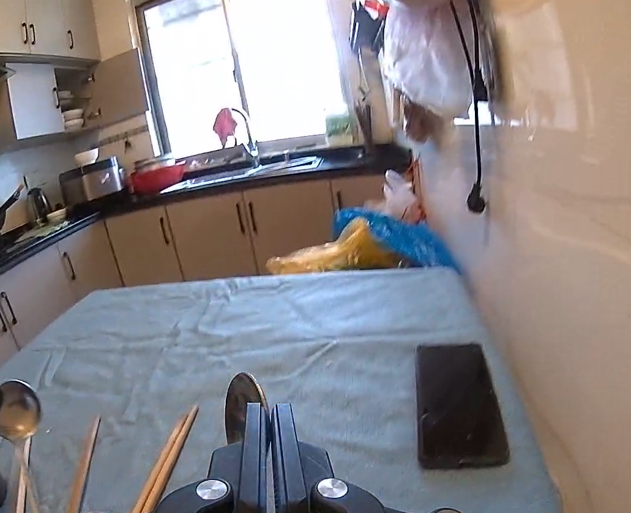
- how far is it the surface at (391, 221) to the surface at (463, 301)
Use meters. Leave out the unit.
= 0.513
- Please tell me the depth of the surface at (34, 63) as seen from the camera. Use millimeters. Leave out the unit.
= 1359
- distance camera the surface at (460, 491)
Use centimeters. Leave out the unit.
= 22.3
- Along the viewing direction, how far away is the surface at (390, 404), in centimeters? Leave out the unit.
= 32.5
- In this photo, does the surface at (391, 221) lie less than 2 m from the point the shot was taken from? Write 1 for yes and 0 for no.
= 1
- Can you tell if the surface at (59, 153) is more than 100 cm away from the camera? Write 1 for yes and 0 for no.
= 1
